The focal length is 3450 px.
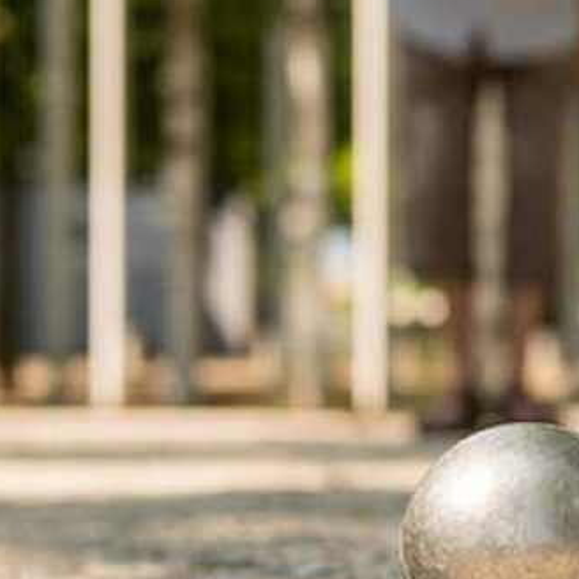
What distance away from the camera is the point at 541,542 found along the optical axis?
4.92 meters

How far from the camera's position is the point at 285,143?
718 inches

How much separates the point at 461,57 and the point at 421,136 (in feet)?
1.03

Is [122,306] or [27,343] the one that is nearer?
[122,306]

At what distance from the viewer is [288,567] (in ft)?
23.8

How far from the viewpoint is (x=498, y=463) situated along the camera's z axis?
4.98 metres

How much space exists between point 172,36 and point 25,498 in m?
7.46

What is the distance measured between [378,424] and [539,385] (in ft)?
21.1

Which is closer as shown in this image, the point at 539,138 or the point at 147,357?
the point at 539,138

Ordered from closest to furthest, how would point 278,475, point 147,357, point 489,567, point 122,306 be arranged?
point 489,567 → point 278,475 → point 122,306 → point 147,357

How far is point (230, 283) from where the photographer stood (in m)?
34.5

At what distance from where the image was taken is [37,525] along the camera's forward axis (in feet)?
28.1

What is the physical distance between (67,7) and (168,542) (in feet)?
30.6

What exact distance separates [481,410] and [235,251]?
23.1m

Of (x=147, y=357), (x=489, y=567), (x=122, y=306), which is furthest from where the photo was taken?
(x=147, y=357)

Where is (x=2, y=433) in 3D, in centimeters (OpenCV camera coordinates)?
(-112, 56, 1347)

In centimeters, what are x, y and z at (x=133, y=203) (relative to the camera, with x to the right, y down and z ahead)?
(-135, -74, 2992)

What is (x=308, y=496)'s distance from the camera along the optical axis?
935 centimetres

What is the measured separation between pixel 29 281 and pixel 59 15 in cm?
1418

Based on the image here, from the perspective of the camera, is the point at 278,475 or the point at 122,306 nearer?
the point at 278,475

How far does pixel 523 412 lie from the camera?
1071 cm

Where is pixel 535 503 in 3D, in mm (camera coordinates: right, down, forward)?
(353, 307, 4938)

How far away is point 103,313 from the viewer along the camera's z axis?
659 inches
